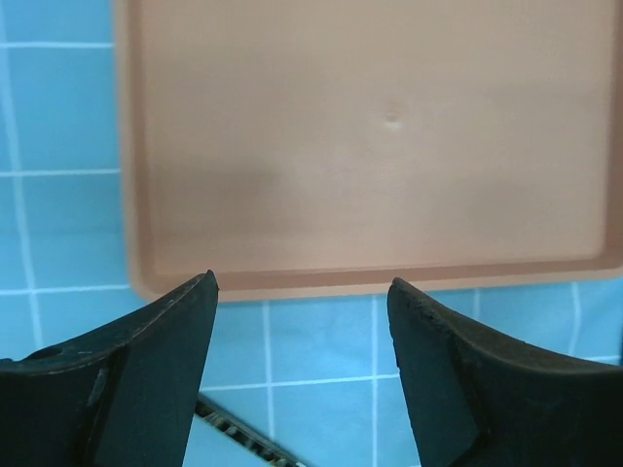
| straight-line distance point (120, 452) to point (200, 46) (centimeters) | 23.4 |
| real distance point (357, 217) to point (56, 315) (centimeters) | 22.4 |
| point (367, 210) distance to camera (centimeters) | 26.2 |
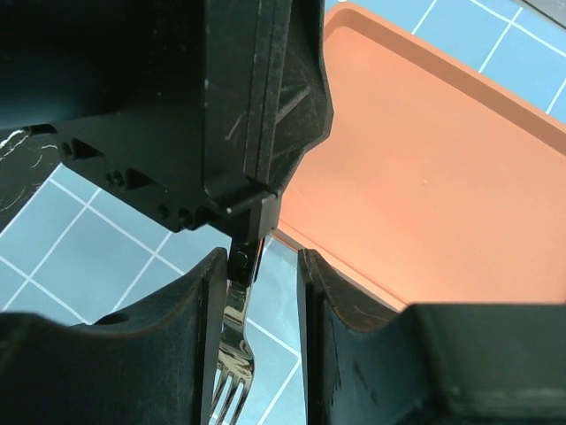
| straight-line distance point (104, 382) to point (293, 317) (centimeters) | 28.0 |
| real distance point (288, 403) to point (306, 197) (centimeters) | 18.1 |
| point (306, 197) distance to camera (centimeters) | 31.9 |
